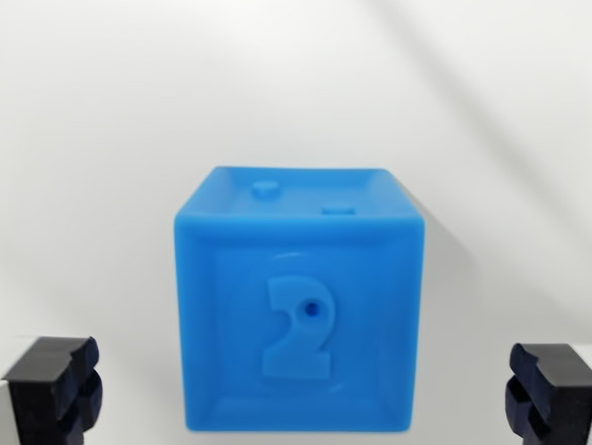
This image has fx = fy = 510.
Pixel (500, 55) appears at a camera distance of 14.2 cm.
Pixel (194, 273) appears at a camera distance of 10.9 cm.
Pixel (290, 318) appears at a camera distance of 11.4 cm.
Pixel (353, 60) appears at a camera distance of 14.4 cm.
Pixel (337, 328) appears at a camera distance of 11.5 cm.
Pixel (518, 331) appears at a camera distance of 16.7 cm.
